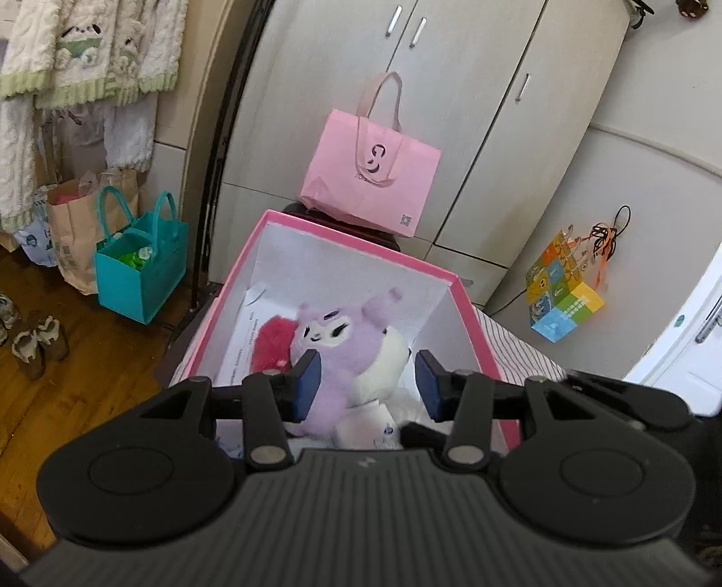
deeper object, the teal bag at 140,271 vs the surface at 540,179 = surface at 540,179
depth to the red fluffy toy at 270,339 (inches) = 10.1
the pink box at 464,297 distance to camera (inches) = 12.3
camera range to the surface at 340,237 (inches) = 12.3
viewer distance to the pink tote bag at 370,180 (inches) = 32.9
